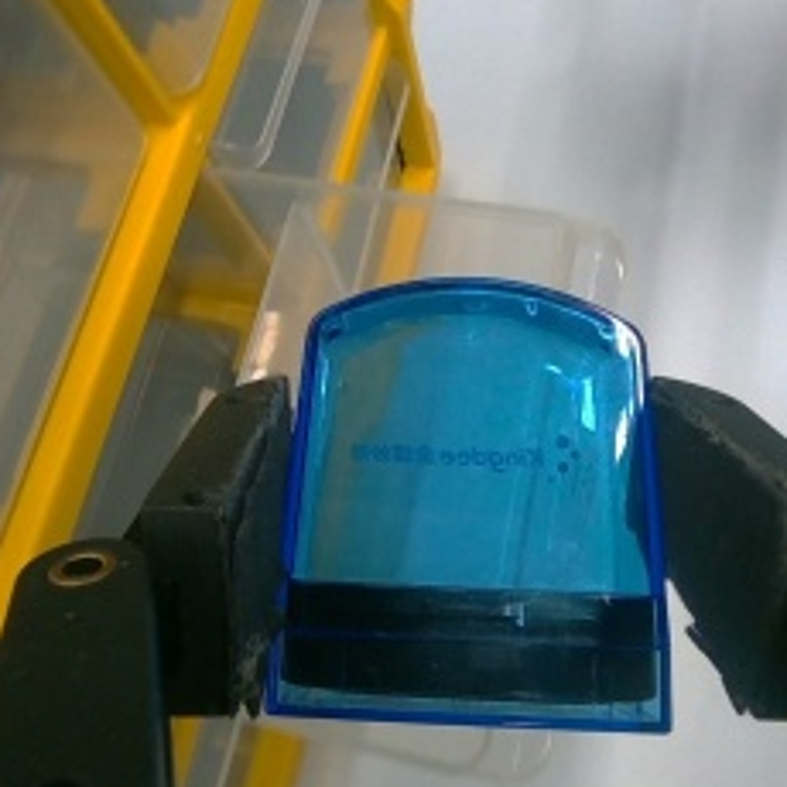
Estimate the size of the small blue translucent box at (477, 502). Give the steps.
True span ≈ 5.1 cm
Edges: (468, 723), (488, 282)
Apparent span = √((488 − 468)² + (723 − 282)²) = 441 px
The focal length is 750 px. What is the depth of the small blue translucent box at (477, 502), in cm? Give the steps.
Depth = focal length × true span ÷ apparent span = 750 × 5.1 ÷ 441 = 8.7 cm
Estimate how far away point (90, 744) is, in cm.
4.8
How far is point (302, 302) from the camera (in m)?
0.18
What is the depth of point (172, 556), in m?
0.07
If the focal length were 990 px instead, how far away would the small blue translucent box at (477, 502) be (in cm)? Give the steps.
Depth = focal length × true span ÷ apparent span = 990 × 5.1 ÷ 441 = 11.4 cm
